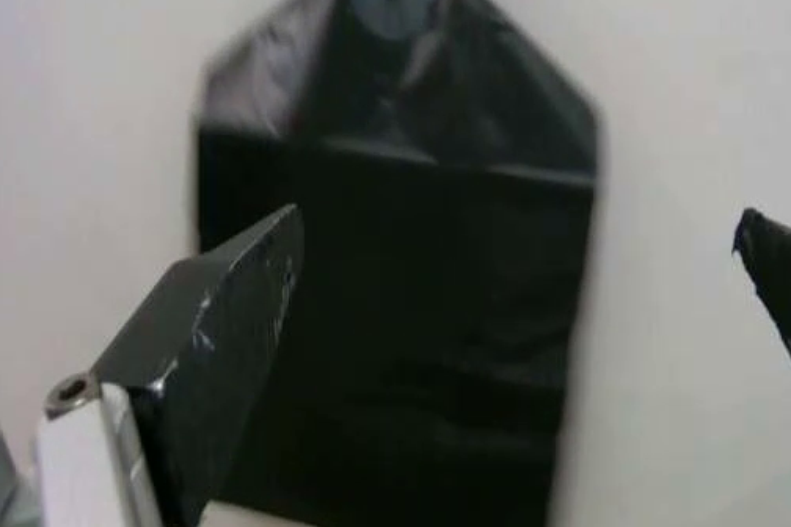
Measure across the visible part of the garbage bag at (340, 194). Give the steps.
Actual span ≈ 28.9 cm
Edge pixels: (198, 194), (595, 194)
Span in pixels = 595 - 198 = 397 px
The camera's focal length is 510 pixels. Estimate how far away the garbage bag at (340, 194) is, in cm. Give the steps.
Distance from the camera = focal length × actual span / span in pixels = 510 × 28.9 / 397 = 37.1 cm
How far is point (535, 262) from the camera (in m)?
0.36
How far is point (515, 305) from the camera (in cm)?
36.5
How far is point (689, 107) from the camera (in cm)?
38.1
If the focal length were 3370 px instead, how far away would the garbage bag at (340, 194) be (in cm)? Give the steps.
Distance from the camera = focal length × actual span / span in pixels = 3370 × 28.9 / 397 = 245.3 cm
